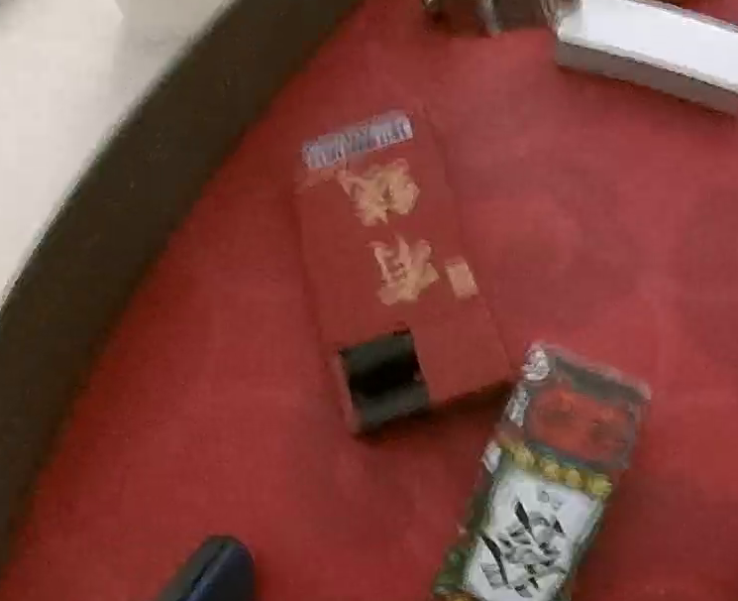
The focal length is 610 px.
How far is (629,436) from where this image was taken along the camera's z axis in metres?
0.098

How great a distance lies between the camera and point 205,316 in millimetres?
137

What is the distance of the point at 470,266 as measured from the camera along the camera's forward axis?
0.380 feet

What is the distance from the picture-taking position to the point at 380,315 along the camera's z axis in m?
0.116

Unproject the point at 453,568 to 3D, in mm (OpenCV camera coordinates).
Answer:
(13, 46, 97)

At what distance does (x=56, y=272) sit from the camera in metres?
0.117

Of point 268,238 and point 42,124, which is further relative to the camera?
point 42,124

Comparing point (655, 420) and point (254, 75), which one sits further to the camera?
point (254, 75)

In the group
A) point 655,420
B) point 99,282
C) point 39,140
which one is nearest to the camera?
point 655,420

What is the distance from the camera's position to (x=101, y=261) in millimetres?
127

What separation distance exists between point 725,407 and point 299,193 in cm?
10.0

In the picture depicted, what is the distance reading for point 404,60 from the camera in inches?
6.00

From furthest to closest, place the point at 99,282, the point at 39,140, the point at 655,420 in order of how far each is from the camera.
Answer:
1. the point at 39,140
2. the point at 99,282
3. the point at 655,420

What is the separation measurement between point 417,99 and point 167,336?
8.2 centimetres

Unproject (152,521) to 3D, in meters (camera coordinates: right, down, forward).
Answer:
(-0.050, 0.046, 0.123)

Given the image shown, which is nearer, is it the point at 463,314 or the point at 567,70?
the point at 463,314

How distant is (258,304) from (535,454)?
68mm

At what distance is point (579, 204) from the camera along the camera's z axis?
5.00 inches

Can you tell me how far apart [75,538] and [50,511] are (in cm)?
1.1

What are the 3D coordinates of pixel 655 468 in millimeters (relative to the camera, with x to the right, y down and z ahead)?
(54, 32, 104)

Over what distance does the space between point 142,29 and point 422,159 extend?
4.46 inches

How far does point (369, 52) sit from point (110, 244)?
0.082 metres

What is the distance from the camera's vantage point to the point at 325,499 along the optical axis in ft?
0.381
